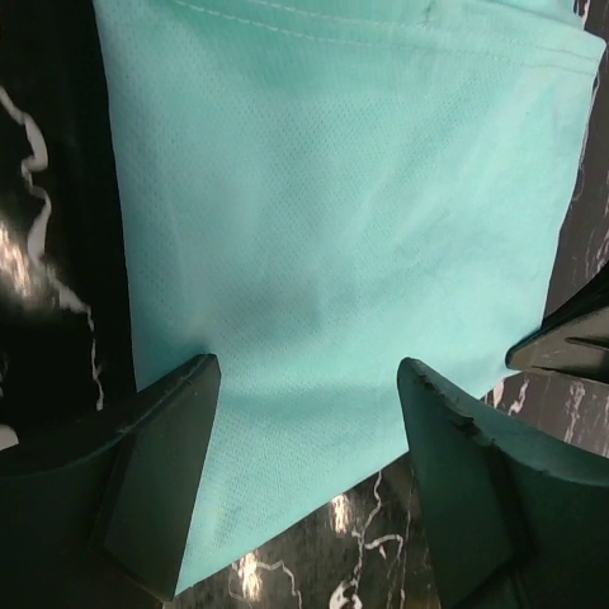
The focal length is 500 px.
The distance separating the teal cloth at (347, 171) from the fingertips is seven centimetres.
